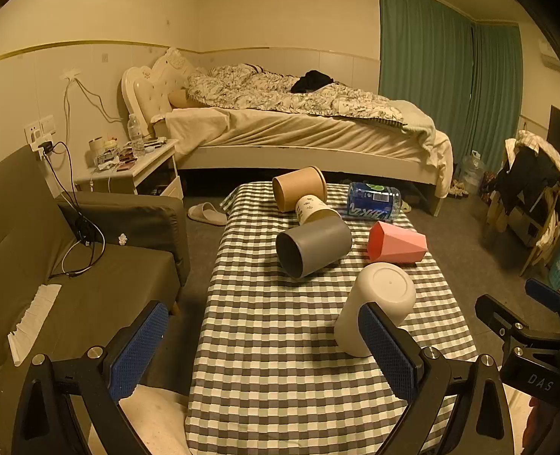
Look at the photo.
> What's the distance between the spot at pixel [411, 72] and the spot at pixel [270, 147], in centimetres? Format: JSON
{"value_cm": 245.2}
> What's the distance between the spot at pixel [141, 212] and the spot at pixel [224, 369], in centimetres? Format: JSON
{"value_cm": 58.7}
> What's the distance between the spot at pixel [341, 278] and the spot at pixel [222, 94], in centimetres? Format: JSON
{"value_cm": 146.1}
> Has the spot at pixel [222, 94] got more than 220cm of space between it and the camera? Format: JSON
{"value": false}
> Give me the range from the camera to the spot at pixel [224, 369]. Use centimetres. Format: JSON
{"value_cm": 22.1}
